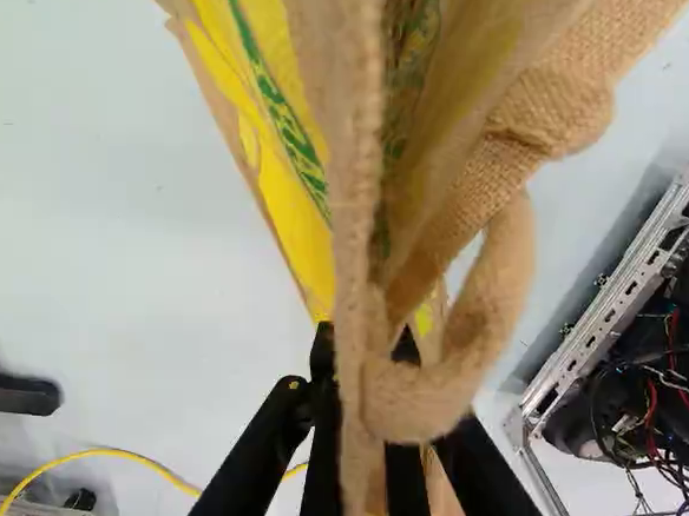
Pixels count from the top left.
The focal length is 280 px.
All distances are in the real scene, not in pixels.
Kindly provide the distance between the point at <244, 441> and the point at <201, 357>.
Approx. 501 mm
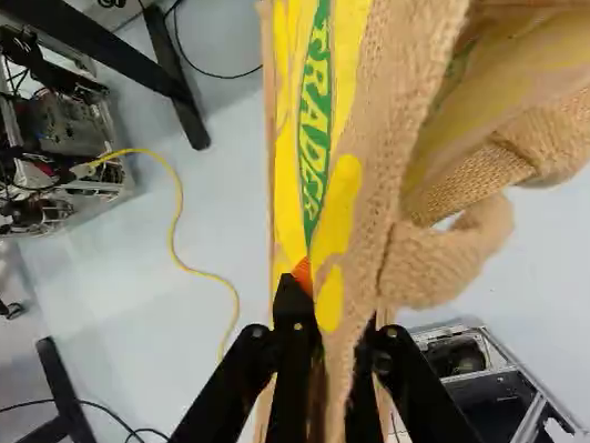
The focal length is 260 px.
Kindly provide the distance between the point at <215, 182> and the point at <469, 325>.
Approx. 1046 mm
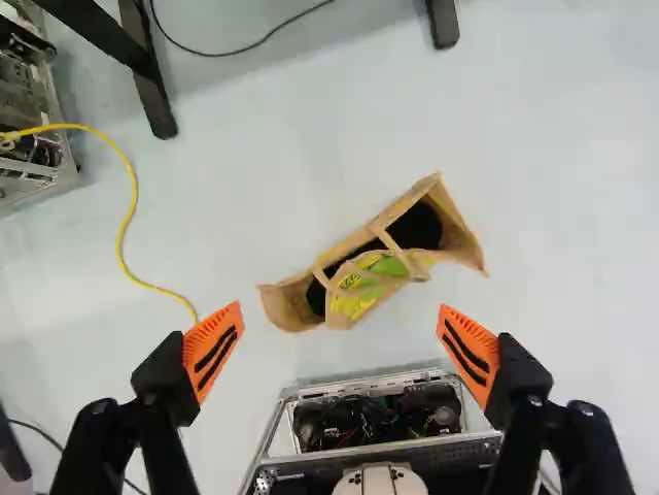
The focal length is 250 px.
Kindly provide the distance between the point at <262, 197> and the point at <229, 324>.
Approx. 683 mm
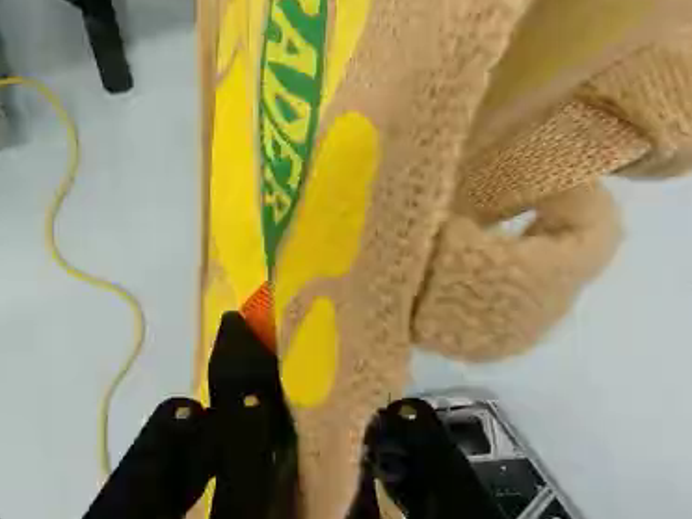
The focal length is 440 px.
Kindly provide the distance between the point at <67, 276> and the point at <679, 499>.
Approx. 1571 mm
